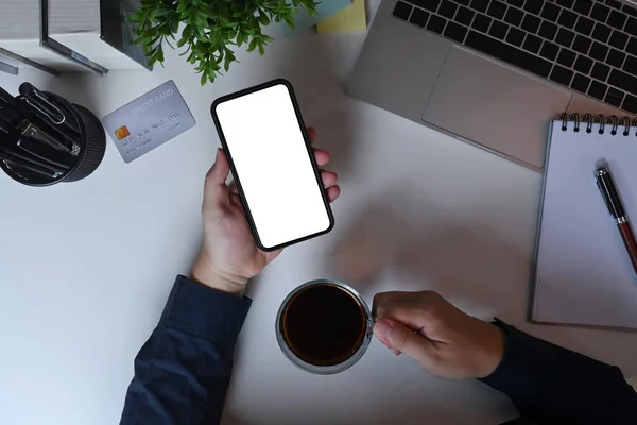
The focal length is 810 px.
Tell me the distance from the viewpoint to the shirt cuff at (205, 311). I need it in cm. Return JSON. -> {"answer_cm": 80.5}
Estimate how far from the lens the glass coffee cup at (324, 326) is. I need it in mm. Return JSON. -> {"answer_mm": 734}
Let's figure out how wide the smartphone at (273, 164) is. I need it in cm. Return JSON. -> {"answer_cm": 7.4}
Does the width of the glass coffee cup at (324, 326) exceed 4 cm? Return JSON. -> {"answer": true}
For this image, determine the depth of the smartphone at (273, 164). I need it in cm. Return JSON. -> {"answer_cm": 75.0}
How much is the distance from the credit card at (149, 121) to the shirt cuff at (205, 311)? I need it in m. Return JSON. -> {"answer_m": 0.202}
